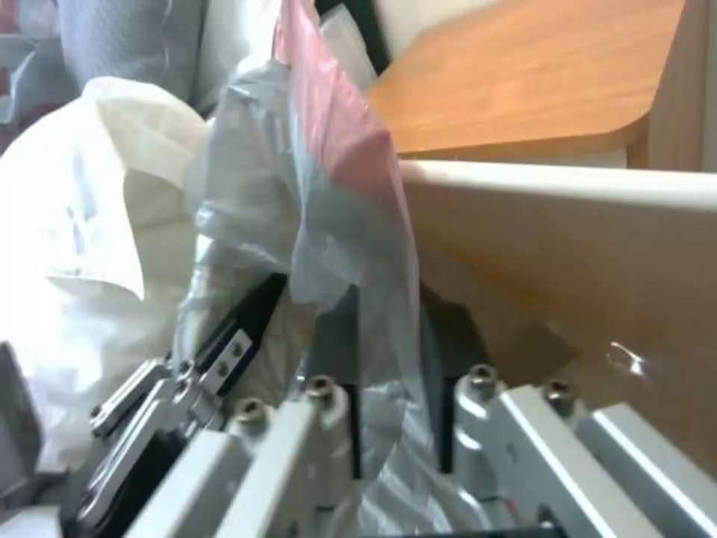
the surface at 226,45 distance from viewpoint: 60.7 centimetres.
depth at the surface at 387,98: 51.9 centimetres.
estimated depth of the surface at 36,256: 35.4 centimetres.
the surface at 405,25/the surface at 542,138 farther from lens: The surface at 405,25.
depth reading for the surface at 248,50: 60.6 centimetres.
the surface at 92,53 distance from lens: 52.2 centimetres.
